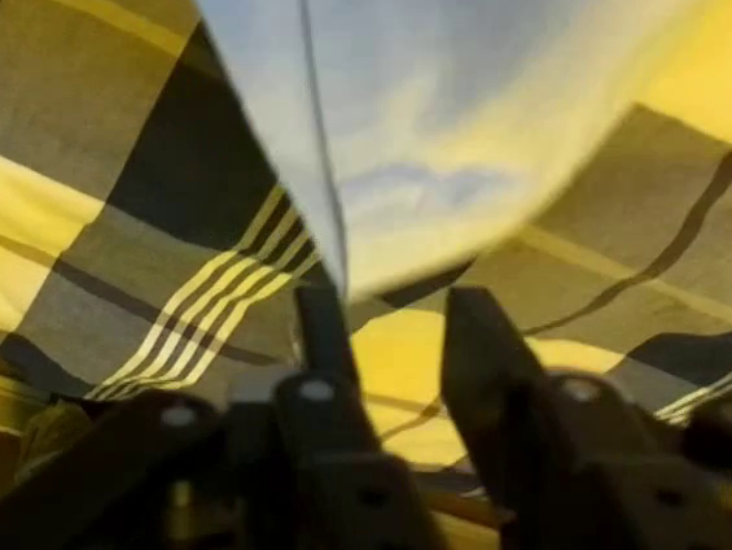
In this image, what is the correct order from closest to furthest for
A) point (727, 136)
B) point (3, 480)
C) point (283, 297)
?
point (727, 136)
point (283, 297)
point (3, 480)

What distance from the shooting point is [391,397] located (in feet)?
1.84

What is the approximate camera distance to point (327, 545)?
0.09 meters

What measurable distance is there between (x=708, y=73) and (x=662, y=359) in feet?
0.62

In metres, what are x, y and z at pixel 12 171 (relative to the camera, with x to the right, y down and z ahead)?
(-0.158, -0.046, 0.407)

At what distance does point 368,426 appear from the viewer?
0.12 metres

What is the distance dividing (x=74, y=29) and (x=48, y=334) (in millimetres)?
197

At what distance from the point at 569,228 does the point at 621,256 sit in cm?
3.3

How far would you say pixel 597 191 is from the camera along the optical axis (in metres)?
0.44

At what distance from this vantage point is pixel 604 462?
0.360 feet

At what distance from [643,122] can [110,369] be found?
30.0 cm

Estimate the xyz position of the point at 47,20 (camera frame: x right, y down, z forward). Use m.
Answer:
(-0.127, -0.102, 0.364)

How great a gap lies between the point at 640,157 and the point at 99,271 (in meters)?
0.26

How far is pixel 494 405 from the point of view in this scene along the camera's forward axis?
144 mm

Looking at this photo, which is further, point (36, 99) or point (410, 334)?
point (410, 334)

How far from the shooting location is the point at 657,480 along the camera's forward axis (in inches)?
4.21

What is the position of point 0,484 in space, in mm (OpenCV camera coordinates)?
(-593, 343, 1484)

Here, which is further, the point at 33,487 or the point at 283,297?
the point at 283,297

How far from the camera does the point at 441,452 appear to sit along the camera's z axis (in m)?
0.63

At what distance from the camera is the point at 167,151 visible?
409 millimetres

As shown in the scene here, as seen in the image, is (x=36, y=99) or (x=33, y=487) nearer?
(x=33, y=487)

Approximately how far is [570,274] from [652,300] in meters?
0.05

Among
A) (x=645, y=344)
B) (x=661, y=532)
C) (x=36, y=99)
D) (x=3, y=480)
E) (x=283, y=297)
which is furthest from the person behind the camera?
(x=3, y=480)
